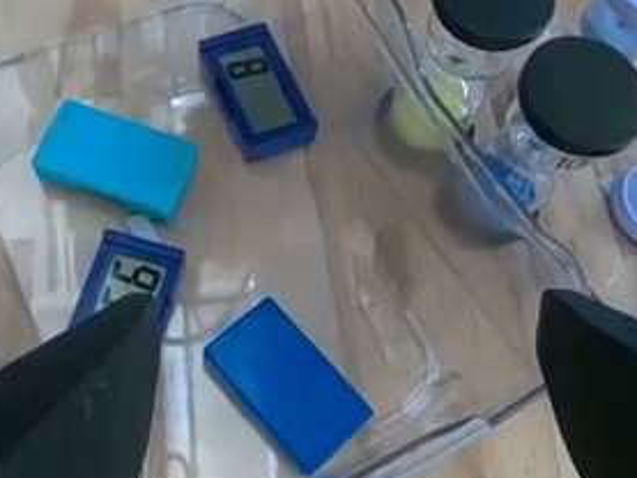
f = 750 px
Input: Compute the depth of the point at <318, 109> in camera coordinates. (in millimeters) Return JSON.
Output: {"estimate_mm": 362}
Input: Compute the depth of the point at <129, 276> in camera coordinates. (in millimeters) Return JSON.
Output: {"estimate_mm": 298}
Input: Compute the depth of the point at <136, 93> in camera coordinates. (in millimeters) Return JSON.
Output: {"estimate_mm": 349}
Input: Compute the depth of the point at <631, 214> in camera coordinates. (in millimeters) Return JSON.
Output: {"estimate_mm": 351}
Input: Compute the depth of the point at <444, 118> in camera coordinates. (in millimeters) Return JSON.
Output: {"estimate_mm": 272}
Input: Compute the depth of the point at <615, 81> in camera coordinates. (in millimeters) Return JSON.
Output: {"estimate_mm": 262}
